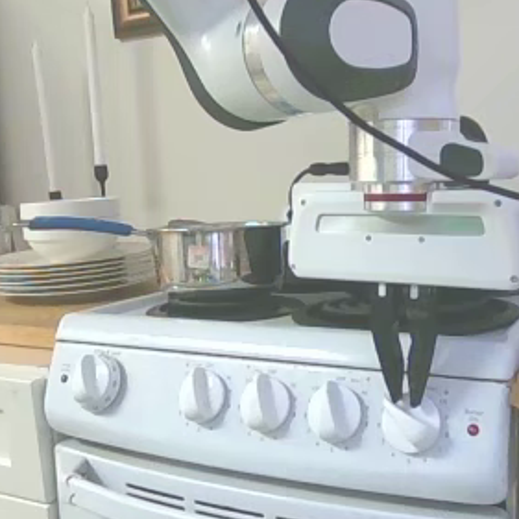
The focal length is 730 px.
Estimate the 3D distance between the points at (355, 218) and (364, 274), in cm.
4.5
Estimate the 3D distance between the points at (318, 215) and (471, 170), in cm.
14.0
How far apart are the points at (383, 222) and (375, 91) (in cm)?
11.7
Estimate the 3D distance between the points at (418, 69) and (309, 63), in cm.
8.8
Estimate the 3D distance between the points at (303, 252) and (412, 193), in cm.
11.2
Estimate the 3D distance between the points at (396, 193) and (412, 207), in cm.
1.9
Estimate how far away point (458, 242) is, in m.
0.540
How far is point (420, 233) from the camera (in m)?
0.556
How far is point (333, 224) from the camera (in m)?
0.599
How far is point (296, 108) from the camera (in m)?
0.508
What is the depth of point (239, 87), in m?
0.528
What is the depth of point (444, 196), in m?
0.532
